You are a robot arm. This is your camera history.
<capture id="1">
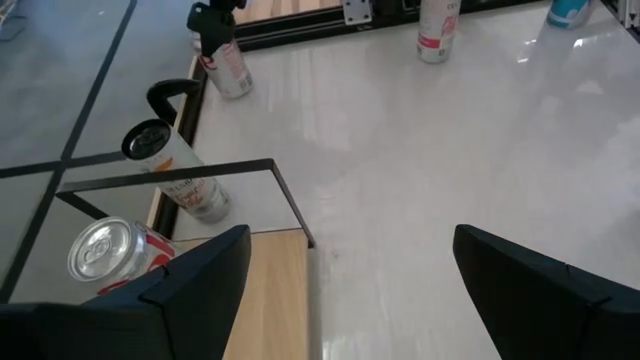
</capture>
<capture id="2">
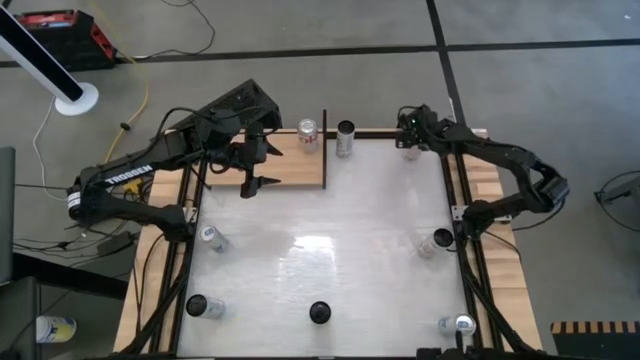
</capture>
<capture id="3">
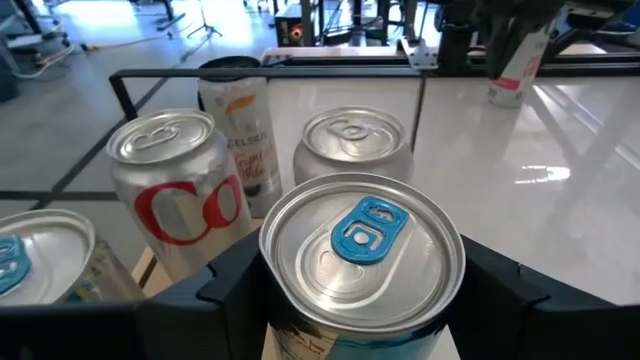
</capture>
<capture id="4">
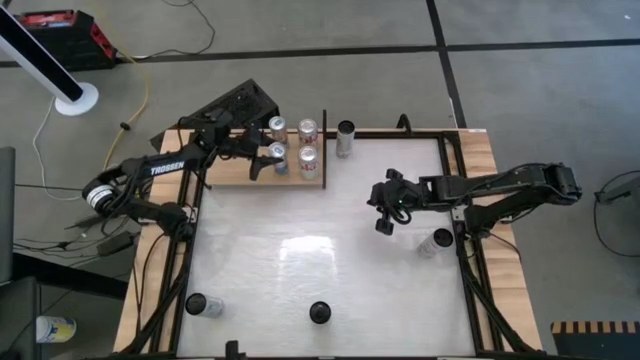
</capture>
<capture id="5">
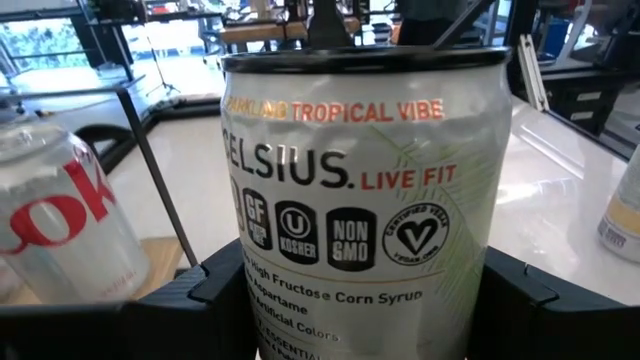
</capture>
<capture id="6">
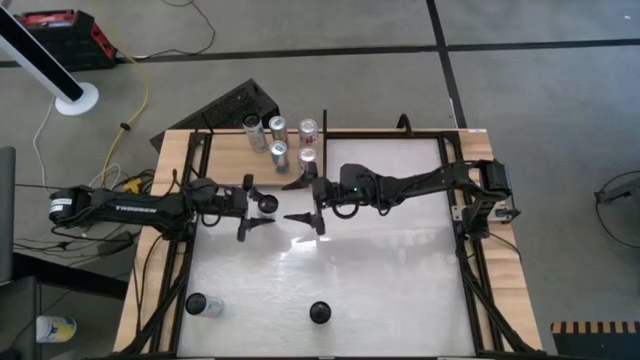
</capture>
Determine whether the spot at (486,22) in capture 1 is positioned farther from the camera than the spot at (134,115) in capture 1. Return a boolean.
false
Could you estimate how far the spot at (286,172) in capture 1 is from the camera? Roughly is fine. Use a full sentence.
The image puts the spot at (286,172) in capture 1 at a depth of 0.5 m.
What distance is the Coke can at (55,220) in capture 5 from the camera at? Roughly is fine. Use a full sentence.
Seen from the camera, the Coke can at (55,220) in capture 5 lies at a depth of 0.2 m.
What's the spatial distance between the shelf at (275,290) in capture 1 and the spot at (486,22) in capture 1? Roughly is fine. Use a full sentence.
The distance separating the shelf at (275,290) in capture 1 and the spot at (486,22) in capture 1 is roughly 0.6 m.
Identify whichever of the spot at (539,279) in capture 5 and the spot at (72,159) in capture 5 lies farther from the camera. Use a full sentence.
Of the spot at (539,279) in capture 5 and the spot at (72,159) in capture 5, the one sitting further away is the spot at (72,159) in capture 5.
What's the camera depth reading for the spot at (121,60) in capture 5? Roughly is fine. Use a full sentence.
Looking through the camera, the spot at (121,60) in capture 5 is about 3.8 m away.
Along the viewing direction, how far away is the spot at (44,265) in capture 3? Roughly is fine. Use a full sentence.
The camera's distance to the spot at (44,265) in capture 3 comes out to 0.1 m.
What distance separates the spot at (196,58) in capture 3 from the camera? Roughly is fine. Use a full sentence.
From the lens, the spot at (196,58) in capture 3 is about 2.9 m away.
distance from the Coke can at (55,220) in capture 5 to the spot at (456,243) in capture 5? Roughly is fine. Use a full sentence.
The segment joining the Coke can at (55,220) in capture 5 and the spot at (456,243) in capture 5 has a length of 0.2 m.
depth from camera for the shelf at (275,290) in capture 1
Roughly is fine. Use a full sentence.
The distance between the lens and the shelf at (275,290) in capture 1 is 0.3 m.
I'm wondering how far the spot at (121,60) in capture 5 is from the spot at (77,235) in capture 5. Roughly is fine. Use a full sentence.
The spot at (77,235) in capture 5 and the spot at (121,60) in capture 5 sit about 4.5 m from each other.
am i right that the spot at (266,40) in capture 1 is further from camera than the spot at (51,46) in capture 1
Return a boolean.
false
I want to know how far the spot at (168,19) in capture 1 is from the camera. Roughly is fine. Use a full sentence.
The image puts the spot at (168,19) in capture 1 at a depth of 2.3 m.
